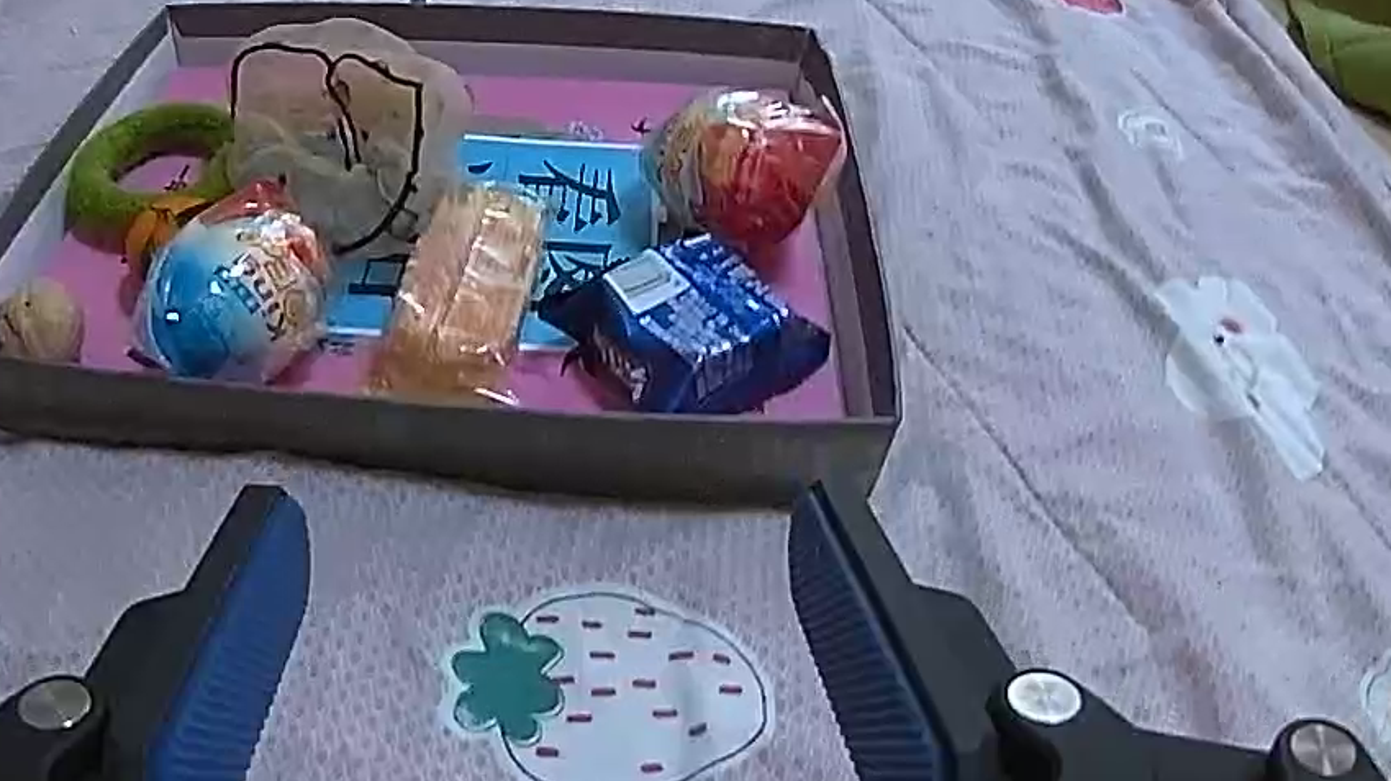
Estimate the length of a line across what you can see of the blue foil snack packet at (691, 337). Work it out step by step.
Actual size ≈ 6.0 cm
Endpoints: (611, 269), (764, 400)
Size in pixels = sqrt((764 - 611)^2 + (400 - 269)^2) = 201 px
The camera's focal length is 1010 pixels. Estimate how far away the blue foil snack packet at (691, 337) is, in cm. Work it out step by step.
Distance = focal length * actual size / size in pixels = 1010 * 6.0 / 201 = 30.1 cm
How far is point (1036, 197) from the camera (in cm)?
37.9
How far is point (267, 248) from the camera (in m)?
0.283
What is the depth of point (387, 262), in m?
0.347
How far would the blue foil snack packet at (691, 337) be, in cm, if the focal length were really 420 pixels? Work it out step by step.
Distance = focal length * actual size / size in pixels = 420 * 6.0 / 201 = 12.5 cm
